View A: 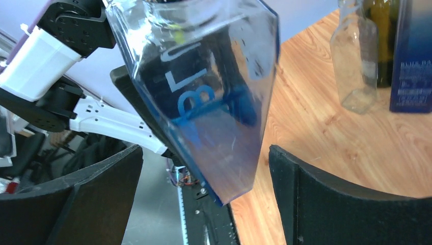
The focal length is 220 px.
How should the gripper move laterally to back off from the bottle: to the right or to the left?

left

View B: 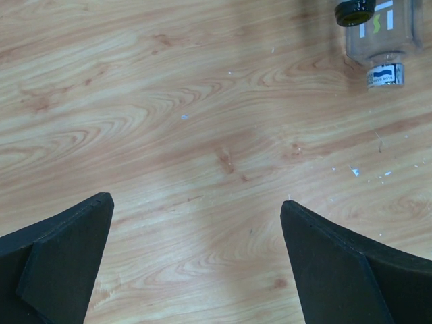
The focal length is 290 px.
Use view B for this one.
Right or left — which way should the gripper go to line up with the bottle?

right

